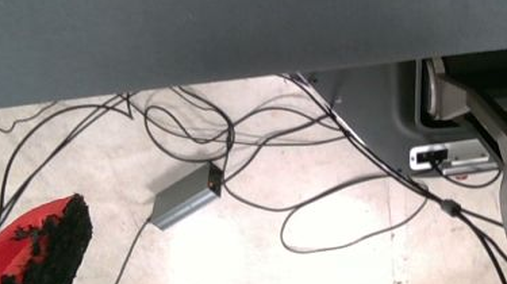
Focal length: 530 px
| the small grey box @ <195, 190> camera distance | 135 cm |
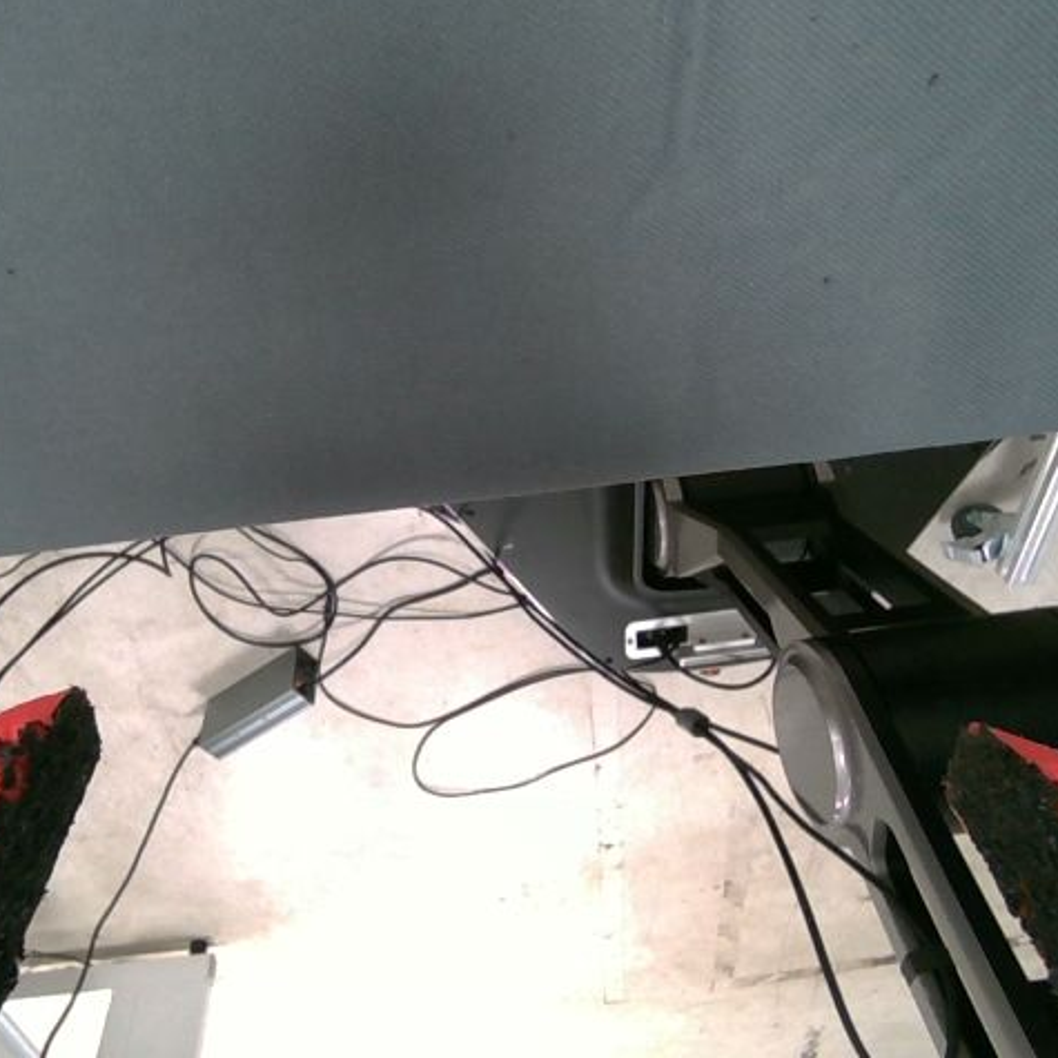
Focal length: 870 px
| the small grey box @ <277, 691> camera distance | 135 cm |
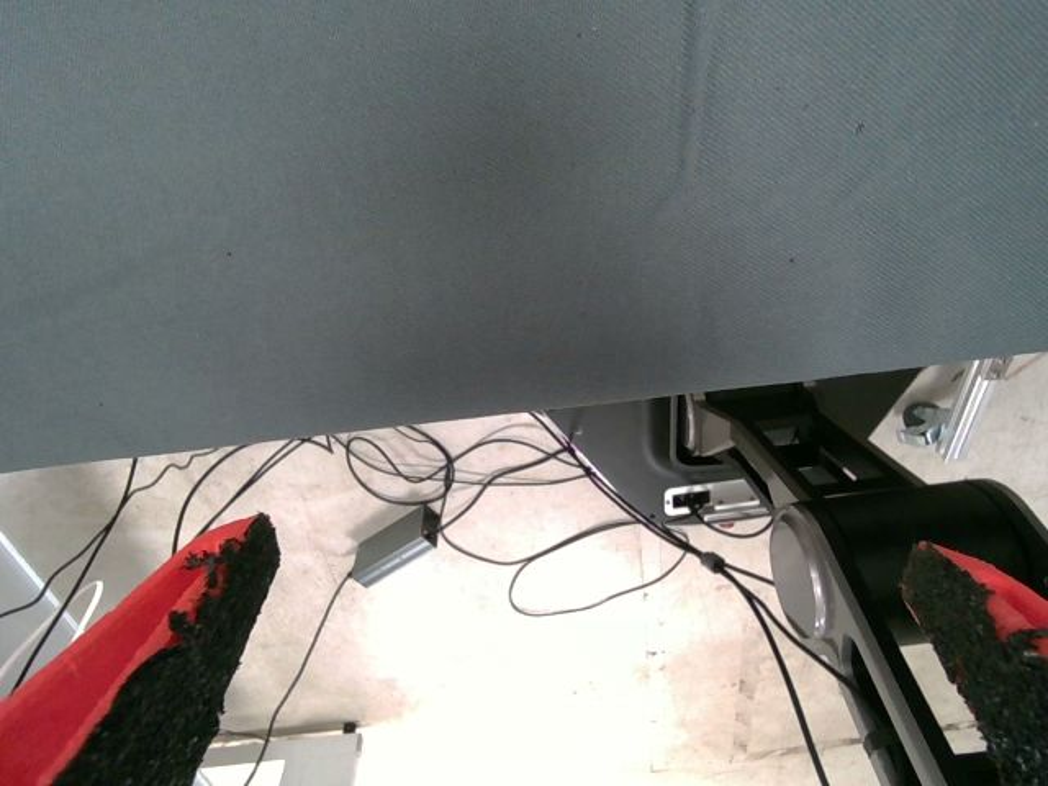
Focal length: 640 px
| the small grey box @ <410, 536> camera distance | 135 cm |
